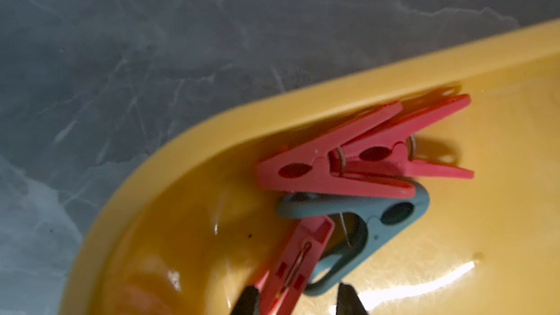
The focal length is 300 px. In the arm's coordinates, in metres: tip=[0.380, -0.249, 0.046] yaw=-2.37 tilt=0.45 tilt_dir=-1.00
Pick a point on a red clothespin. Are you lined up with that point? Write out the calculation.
Red clothespin: pixel (282, 282)
Spot straight below the gripper: (300, 278)
Offset right in the picture ≈ -0.006 m
Offset up in the picture ≈ -0.001 m
Picture right, in the arm's axes = (cos(yaw), sin(yaw)) = (cos(-2.37), sin(-2.37)) = (-0.717, -0.697)
Picture up, in the arm's axes = (-sin(yaw), cos(yaw)) = (0.697, -0.717)
Move = offset right * picture right + offset up * picture up = -0.006 * (-0.717, -0.697) + (-0.001) * (0.697, -0.717) = (0.004, 0.005) m
Target = tip + move = (0.380, -0.249) + (0.004, 0.005) = (0.384, -0.244) m
Length of the move = sqrt(0.004^2 + 0.005^2) = 0.006 m
Lined up (within 0.02 m)? 0.006 < 0.02, so yes
